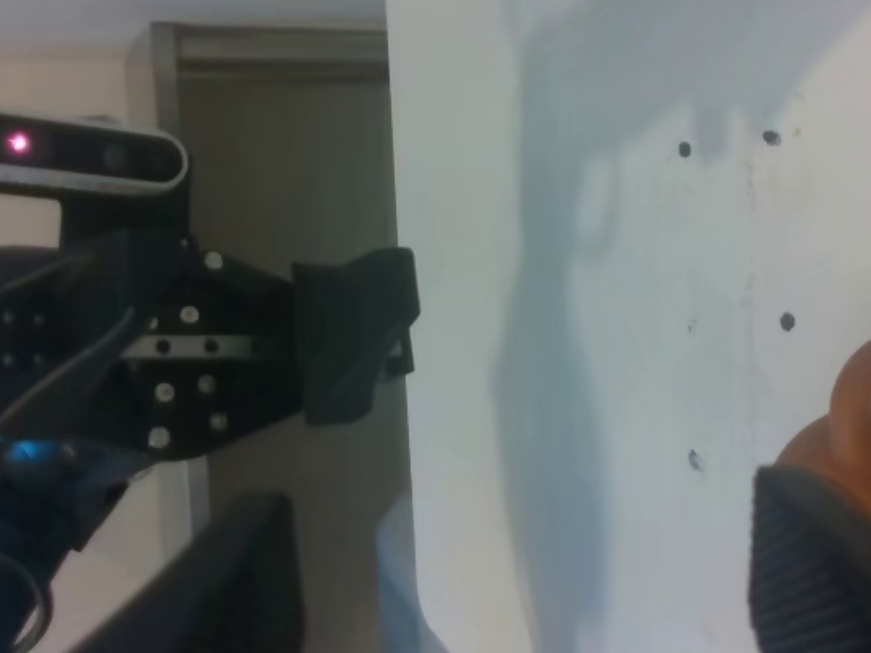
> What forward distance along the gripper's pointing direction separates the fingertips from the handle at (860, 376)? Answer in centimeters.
approximately 14.9cm
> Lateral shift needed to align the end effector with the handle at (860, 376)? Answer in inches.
right: 4.2in
